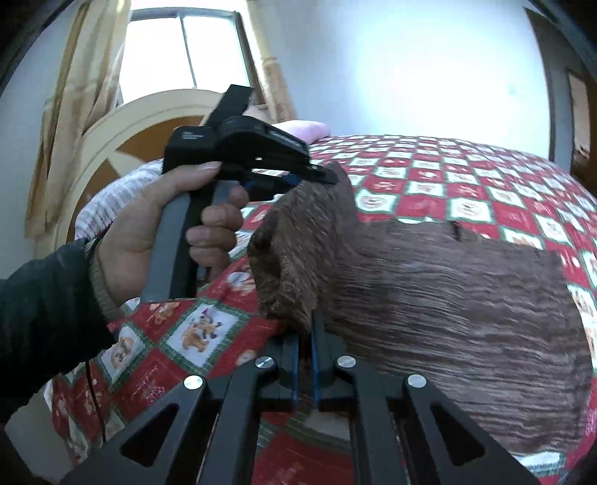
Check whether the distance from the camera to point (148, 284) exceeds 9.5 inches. no
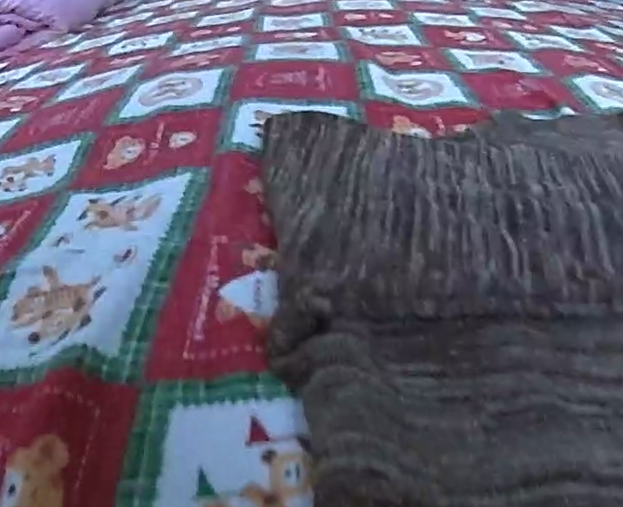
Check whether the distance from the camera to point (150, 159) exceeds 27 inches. no
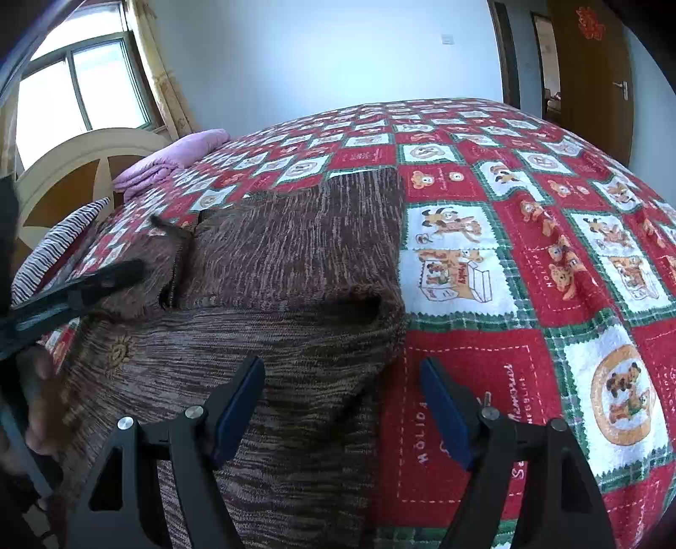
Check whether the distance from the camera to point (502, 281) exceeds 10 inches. no
